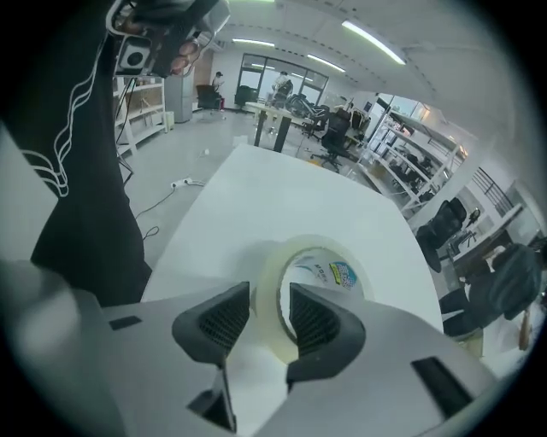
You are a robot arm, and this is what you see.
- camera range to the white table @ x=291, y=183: 23.5 cm
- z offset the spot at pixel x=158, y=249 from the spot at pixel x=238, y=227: 58.5 cm
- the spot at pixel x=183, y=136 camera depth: 178.4 cm
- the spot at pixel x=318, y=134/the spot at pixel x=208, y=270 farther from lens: the spot at pixel x=318, y=134
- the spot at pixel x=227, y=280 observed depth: 11.5 cm
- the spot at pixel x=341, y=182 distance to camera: 28.9 cm
